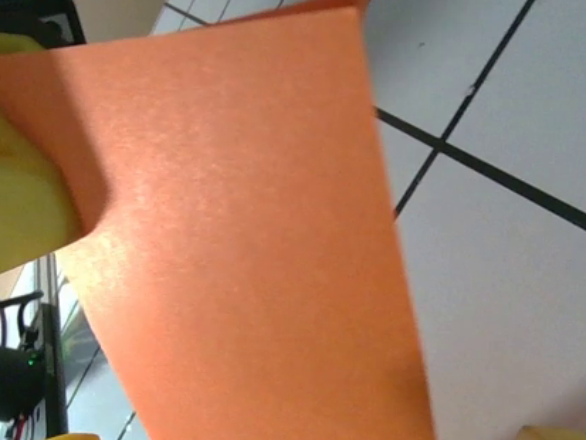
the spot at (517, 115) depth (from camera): 17.5 cm.
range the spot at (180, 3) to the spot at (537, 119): 46.5 cm.
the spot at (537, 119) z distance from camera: 16.8 cm.
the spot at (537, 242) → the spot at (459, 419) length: 5.3 cm.
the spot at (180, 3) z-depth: 55.7 cm.
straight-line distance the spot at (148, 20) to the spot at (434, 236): 59.6 cm.
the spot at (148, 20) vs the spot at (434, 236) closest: The spot at (434, 236).
